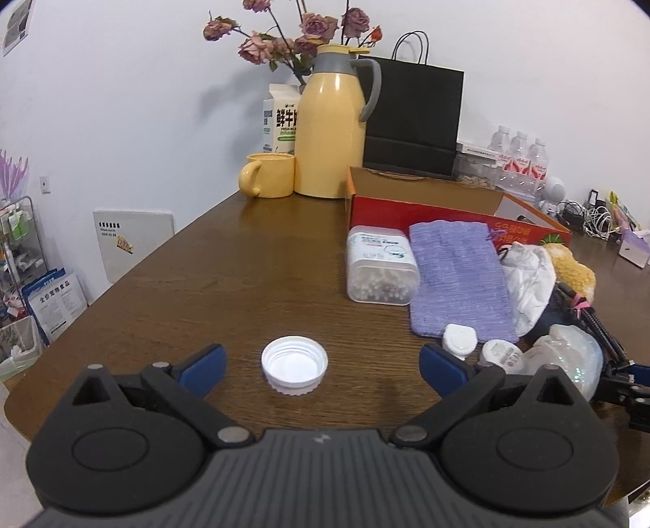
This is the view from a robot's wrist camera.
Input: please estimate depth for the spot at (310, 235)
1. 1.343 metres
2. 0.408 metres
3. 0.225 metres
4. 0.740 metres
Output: 2.
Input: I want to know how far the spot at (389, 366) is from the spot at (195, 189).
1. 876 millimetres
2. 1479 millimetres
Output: 1.
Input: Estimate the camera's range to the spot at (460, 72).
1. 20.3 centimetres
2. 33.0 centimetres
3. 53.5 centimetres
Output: 3.
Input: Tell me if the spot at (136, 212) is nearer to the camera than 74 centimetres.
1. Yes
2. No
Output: 2.
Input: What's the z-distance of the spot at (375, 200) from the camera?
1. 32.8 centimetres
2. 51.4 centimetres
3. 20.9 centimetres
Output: 1.
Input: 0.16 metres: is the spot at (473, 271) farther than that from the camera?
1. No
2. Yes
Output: 2.
